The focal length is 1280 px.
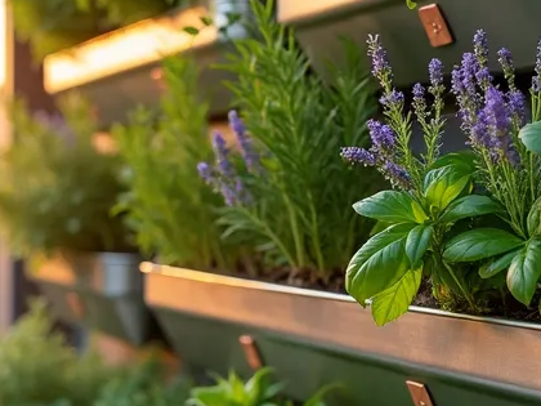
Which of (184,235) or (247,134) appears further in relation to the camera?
(184,235)

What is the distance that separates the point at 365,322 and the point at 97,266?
1.42 metres

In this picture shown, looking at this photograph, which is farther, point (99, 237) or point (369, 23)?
point (99, 237)

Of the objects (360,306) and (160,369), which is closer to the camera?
(360,306)

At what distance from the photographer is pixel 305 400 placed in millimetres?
1957

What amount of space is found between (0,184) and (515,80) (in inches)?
71.8

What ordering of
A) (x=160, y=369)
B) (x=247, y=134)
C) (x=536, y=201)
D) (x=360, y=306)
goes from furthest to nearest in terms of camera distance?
(x=160, y=369), (x=247, y=134), (x=360, y=306), (x=536, y=201)

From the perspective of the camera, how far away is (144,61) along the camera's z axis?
2540 millimetres

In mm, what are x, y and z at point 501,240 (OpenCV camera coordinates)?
(229, 37, 1272)

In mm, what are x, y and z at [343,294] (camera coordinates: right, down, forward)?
(95, 119, 1666)

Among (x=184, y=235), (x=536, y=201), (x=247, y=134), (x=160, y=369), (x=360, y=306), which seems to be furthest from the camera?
(x=160, y=369)

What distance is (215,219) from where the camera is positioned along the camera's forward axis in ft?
7.35

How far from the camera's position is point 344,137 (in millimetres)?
1806

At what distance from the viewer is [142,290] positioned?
111 inches

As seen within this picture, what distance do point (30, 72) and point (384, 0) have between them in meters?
3.03

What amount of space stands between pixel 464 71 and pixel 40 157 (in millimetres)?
1869

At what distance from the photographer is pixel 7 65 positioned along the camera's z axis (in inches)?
180

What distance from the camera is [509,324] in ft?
4.22

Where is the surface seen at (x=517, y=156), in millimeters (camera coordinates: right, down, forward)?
(258, -48, 1350)

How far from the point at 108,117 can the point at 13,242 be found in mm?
405

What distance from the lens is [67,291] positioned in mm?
3196

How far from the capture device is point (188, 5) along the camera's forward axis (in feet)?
7.70

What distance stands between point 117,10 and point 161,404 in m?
0.83
